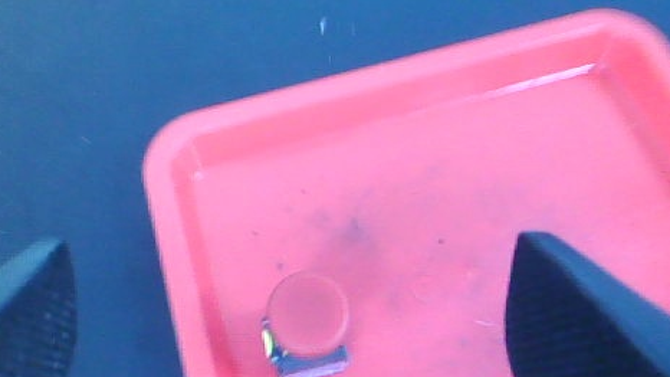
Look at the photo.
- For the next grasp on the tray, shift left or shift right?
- Right
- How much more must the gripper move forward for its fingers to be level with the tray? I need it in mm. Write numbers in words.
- Two hundred ninety millimetres
